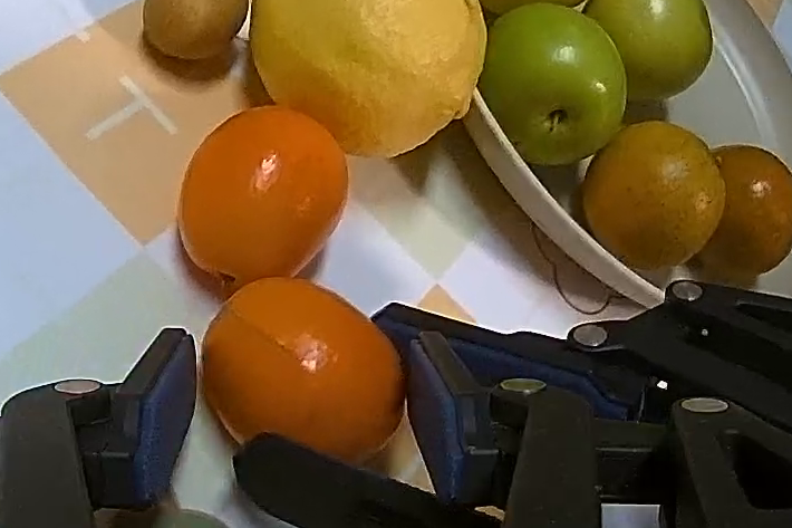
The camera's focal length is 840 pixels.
Would the plate at (x=746, y=96) sit on the left once the photo is rotated through 180 degrees?
a. yes
b. no
a
If you read the photo like a line of Hebrew text, does the plate at (x=746, y=96) come before or after the middle?
a. after
b. before
b
Measuring in pixels up from the bottom edge of the photo, is the orange at (x=262, y=191) at a greater height than the lemon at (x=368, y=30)?
a. yes
b. no
b
Suppose the image is cut in two down the middle and only the right piece is saved. Is the orange at (x=262, y=191) in the saved piece?
a. no
b. yes
a
